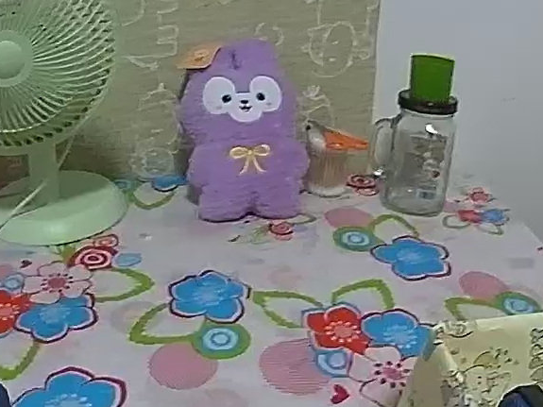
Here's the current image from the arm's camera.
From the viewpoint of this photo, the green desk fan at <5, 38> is 465 mm away.
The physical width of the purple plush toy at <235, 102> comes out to 121 mm.
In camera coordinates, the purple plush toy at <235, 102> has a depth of 656 mm.
